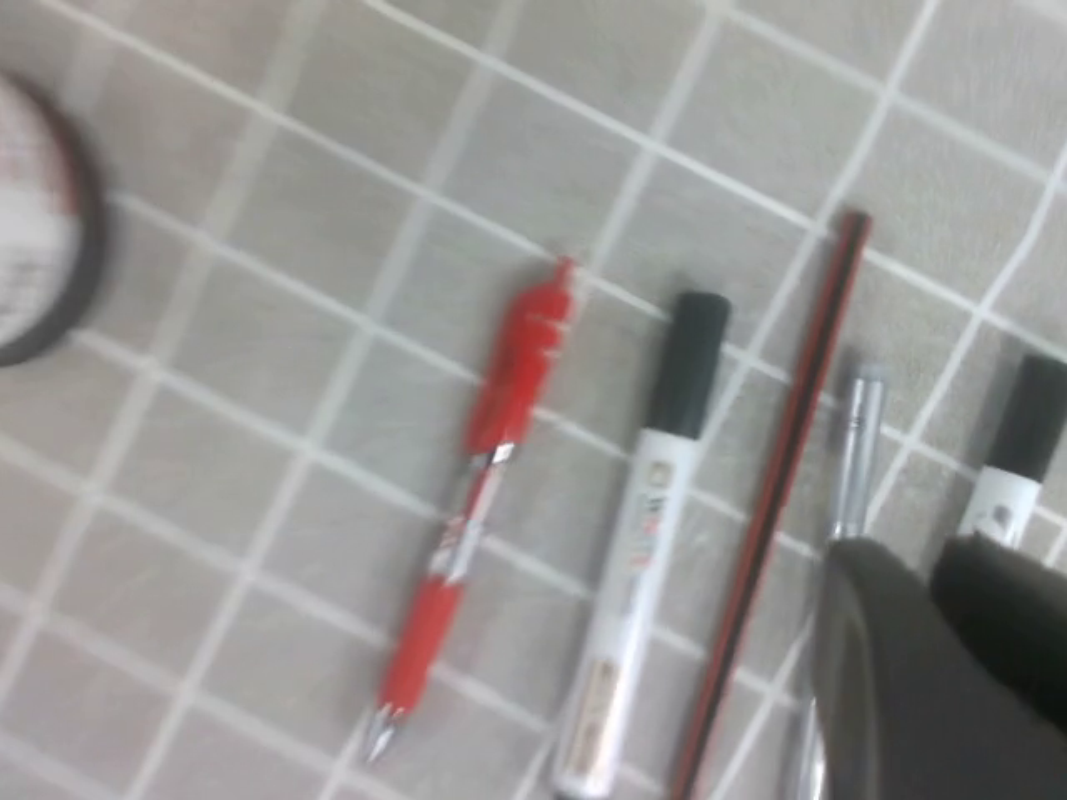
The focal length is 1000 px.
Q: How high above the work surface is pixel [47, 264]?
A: It's 2.6cm up.
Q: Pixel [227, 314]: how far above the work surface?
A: Its height is 0.0cm.
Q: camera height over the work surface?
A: It's 27.9cm up.
